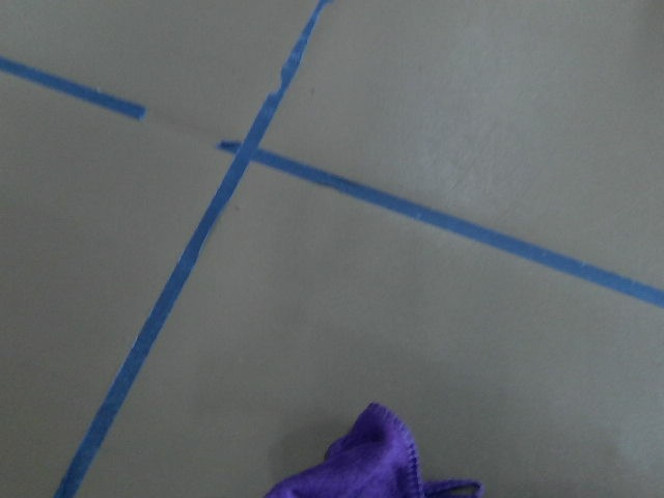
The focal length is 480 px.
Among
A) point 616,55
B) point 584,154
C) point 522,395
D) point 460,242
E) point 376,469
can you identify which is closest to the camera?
point 376,469

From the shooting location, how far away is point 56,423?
24.6cm

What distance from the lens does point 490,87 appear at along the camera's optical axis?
318 mm

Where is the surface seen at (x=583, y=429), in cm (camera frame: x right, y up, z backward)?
(13.0, -9.4, -24.9)

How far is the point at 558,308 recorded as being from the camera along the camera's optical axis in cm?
27.0

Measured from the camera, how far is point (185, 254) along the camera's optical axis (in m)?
0.277

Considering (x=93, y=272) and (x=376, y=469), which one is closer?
(x=376, y=469)

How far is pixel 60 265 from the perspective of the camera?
0.274 meters

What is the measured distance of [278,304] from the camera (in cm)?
26.8

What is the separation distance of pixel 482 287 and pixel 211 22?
0.254 meters

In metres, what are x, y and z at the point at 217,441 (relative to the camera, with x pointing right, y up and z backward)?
(-0.059, -0.099, -0.244)

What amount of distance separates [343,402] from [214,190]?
145 mm

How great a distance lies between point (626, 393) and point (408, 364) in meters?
0.117

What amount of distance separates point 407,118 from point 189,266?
0.164 m

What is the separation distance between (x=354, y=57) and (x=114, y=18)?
0.170 meters

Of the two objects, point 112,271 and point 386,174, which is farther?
point 386,174

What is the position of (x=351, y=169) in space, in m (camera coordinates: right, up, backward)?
(0.011, 0.048, -0.297)

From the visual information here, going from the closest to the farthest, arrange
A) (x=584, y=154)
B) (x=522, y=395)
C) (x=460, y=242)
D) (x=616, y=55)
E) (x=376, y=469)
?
(x=376, y=469)
(x=522, y=395)
(x=460, y=242)
(x=584, y=154)
(x=616, y=55)

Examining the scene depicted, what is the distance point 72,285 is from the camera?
0.270 meters

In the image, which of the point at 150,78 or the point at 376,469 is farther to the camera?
the point at 150,78

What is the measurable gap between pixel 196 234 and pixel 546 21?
0.281m

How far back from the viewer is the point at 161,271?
273 millimetres

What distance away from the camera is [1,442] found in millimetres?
243
